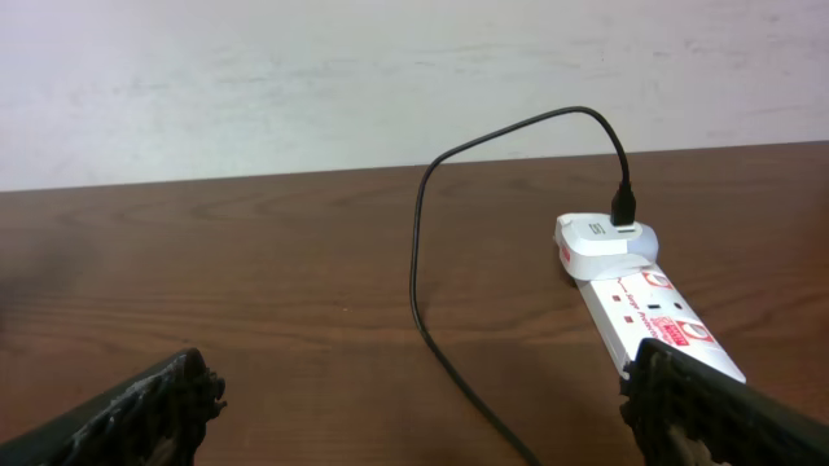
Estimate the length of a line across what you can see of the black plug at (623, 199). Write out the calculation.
Physical size ≈ 3.3 cm
Edge pixels: (623, 181), (623, 224)
Apparent size = 224 - 181 = 43 px
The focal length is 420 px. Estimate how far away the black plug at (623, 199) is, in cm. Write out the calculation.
Distance from the camera = focal length · physical size / apparent size = 420 · 3.3 / 43 = 32.2 cm
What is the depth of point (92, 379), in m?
0.319
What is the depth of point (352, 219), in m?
0.492
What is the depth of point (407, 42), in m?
0.526
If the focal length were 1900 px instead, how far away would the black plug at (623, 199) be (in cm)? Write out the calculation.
Distance from the camera = focal length · physical size / apparent size = 1900 · 3.3 / 43 = 145.8 cm
